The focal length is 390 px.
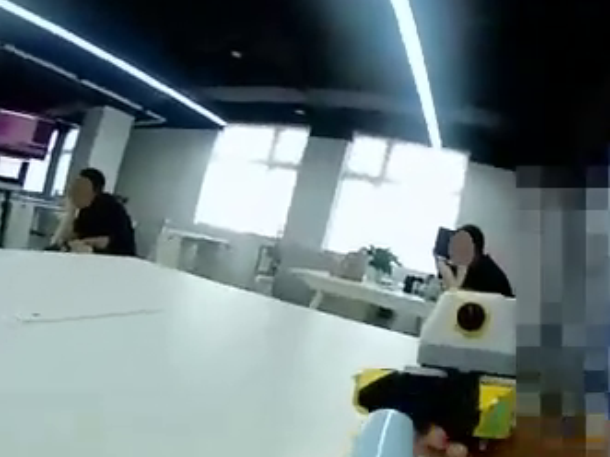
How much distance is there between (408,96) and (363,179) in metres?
1.292

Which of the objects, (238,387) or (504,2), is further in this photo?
(504,2)

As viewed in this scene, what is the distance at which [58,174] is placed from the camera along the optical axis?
5.270 meters

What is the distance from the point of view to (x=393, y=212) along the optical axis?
4511 mm

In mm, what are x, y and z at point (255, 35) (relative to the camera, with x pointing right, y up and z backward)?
(-517, 1769, -3255)

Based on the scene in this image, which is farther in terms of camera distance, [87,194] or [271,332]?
[87,194]

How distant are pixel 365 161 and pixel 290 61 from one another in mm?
1685

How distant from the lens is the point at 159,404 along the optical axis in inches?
11.57

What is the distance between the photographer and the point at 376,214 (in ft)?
14.978

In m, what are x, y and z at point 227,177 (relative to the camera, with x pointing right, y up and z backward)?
(-1.083, 0.715, -5.328)

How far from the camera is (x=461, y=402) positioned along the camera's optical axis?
190 mm

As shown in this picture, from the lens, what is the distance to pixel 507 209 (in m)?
4.098

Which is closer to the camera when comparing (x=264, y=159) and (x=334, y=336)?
(x=334, y=336)

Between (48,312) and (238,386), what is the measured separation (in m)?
0.306

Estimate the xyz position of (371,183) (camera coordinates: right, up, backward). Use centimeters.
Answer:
(78.9, 55.4, -466.5)

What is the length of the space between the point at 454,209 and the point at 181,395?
14.443ft

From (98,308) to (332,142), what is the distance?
15.144ft

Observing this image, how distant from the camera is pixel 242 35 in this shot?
3.283m

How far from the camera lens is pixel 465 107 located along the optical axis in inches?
139.62

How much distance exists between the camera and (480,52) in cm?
270.3

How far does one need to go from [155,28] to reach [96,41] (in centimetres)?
83.5

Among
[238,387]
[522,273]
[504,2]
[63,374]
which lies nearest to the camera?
[63,374]

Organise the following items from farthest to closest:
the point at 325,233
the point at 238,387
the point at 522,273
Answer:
the point at 325,233 > the point at 522,273 > the point at 238,387
